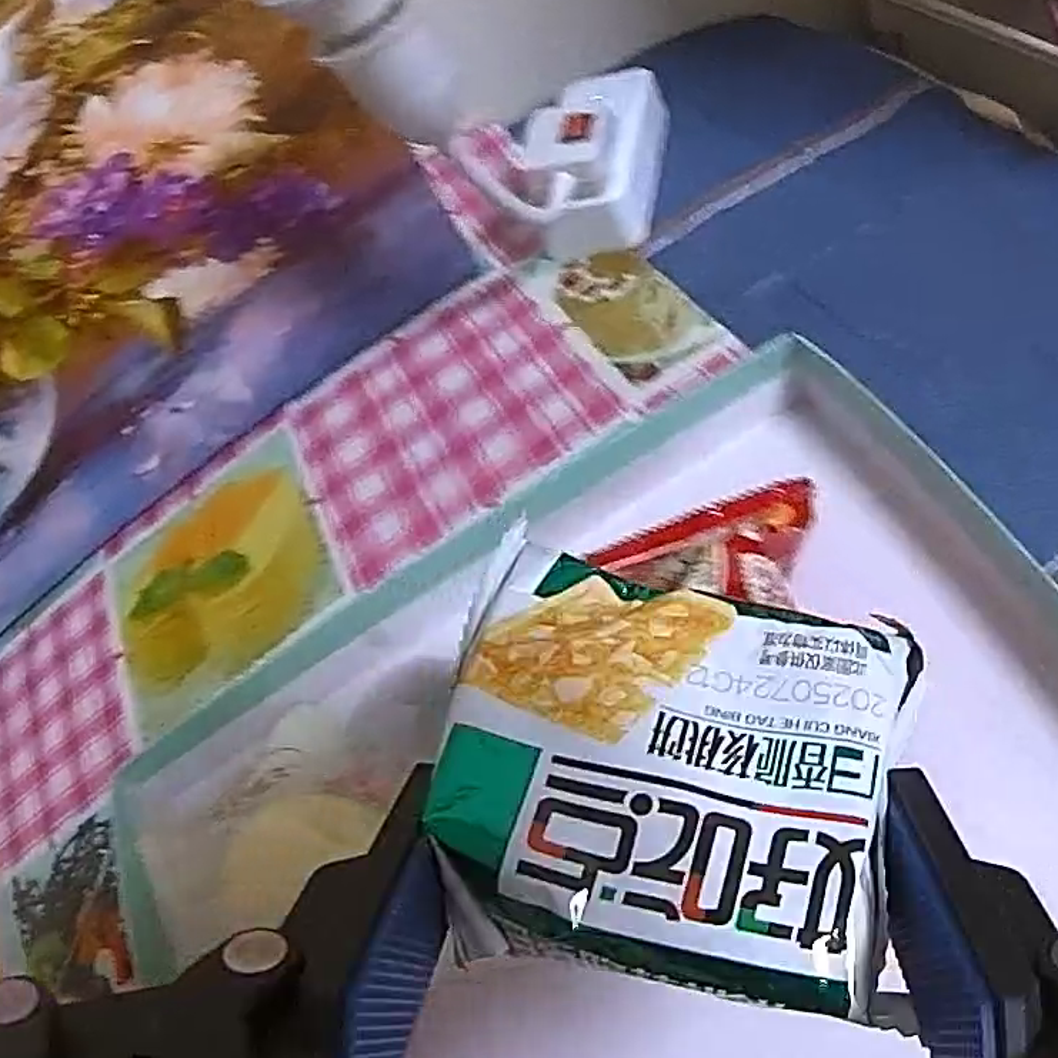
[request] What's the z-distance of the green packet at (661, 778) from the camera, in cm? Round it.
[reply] 11
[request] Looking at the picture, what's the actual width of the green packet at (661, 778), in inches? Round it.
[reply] 2
